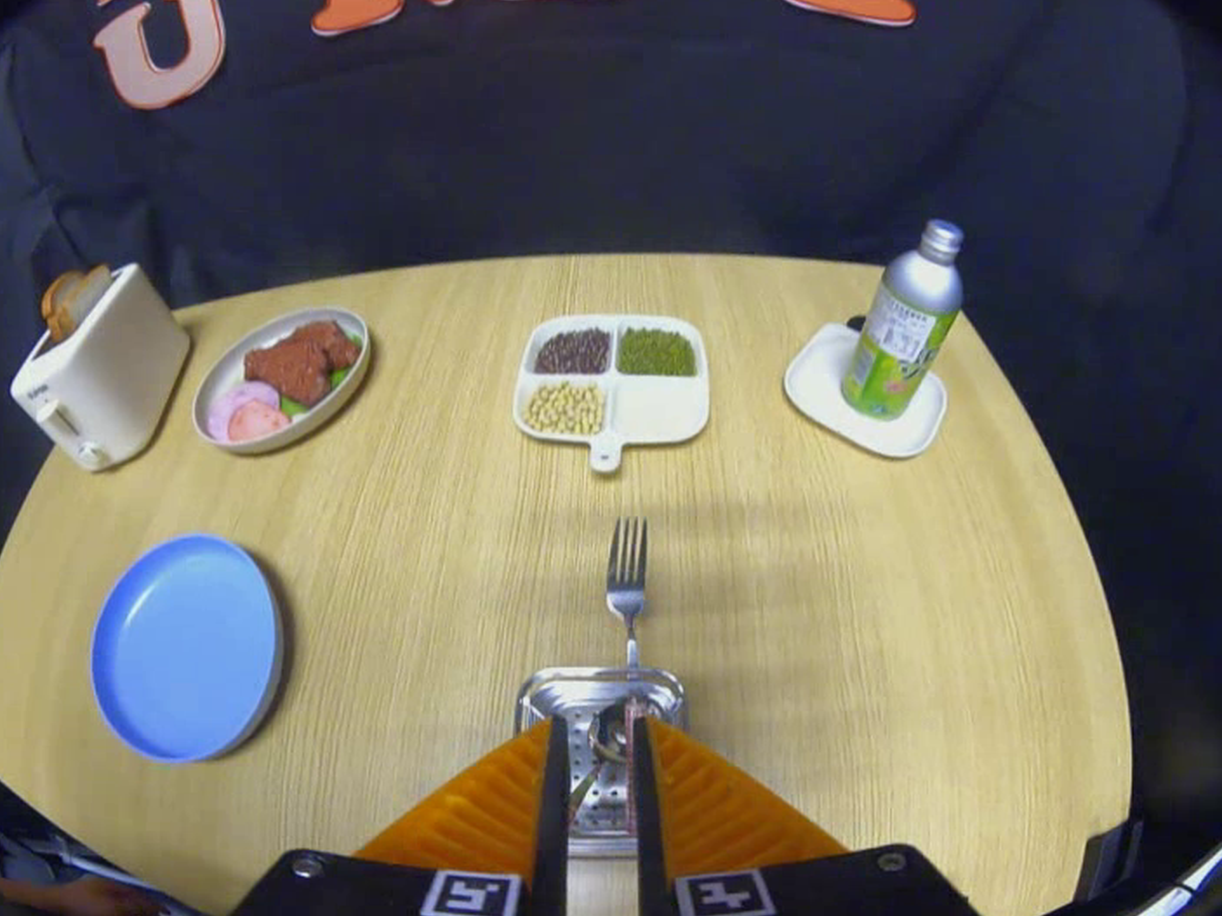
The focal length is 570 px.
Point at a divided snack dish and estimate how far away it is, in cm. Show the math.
Location: (652, 402)
Edges: (513, 394), (708, 394)
Size in the image = 708 - 513 = 195 px
Actual size: about 16.1 cm
Distance from the camera = focal length * actual size / size in the image = 570 * 16.1 / 195 = 47.1 cm
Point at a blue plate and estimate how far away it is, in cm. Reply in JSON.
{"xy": [190, 650], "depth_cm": 35.1}
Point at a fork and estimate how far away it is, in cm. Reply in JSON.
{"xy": [630, 537], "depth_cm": 39.5}
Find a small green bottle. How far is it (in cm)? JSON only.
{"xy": [915, 298], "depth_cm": 32.6}
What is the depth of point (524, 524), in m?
0.41
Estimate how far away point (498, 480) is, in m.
0.43
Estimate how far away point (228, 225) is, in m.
0.63
